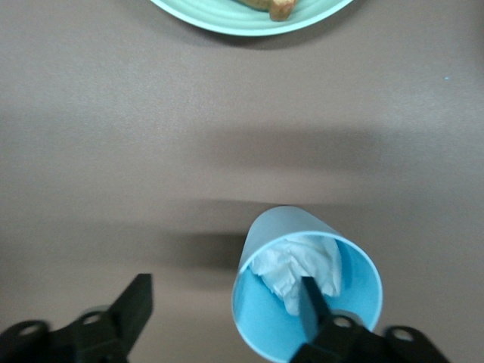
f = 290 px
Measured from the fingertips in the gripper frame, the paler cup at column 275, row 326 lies 2.9 cm to the right, 2.4 cm down and 1.0 cm forward.
